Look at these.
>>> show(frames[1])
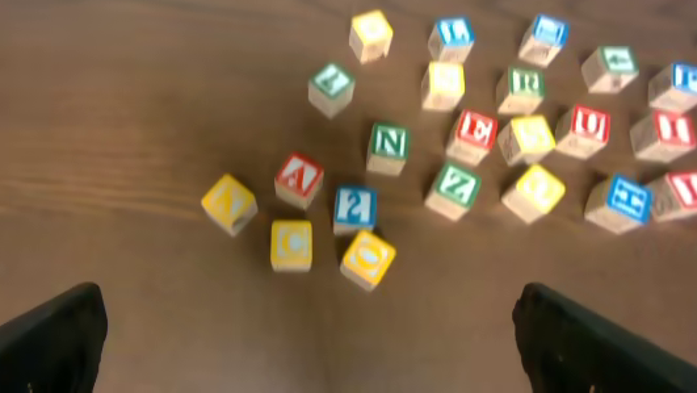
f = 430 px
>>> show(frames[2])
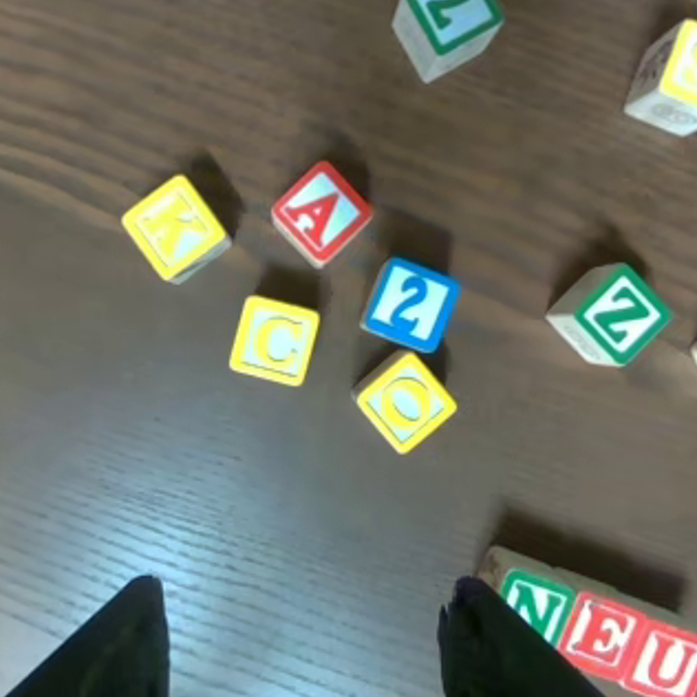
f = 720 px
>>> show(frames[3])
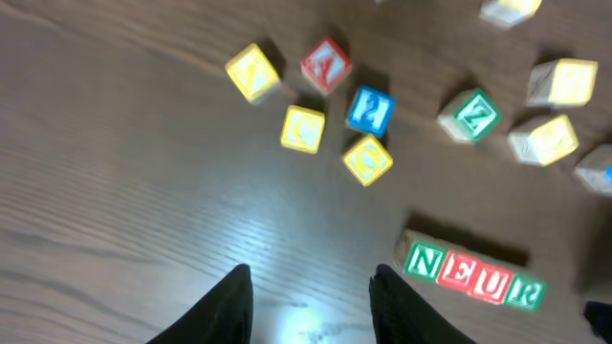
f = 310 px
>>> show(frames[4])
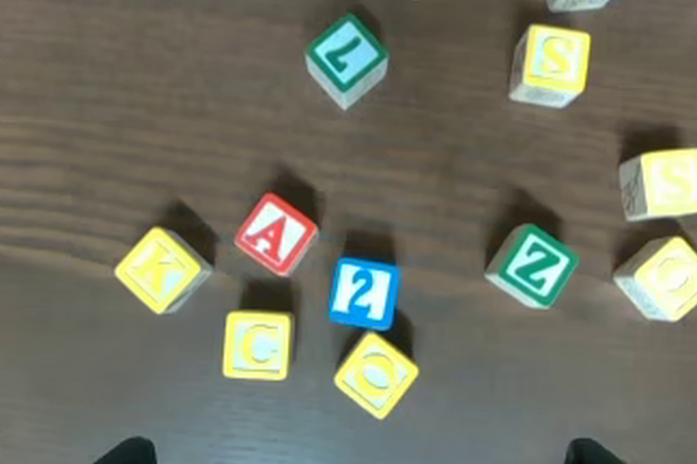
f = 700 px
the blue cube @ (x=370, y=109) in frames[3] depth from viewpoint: 24 centimetres
